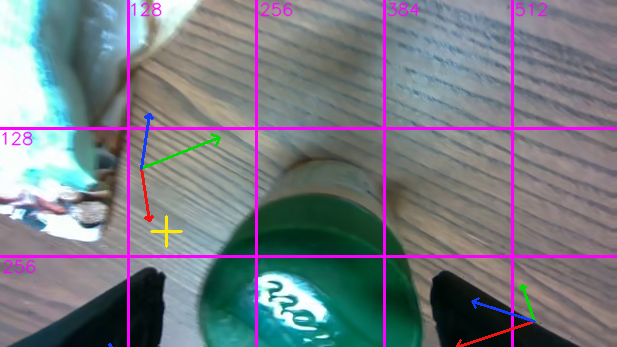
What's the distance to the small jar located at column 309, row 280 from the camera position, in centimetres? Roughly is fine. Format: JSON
{"value_cm": 8}
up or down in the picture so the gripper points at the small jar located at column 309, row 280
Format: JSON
{"value": "up"}
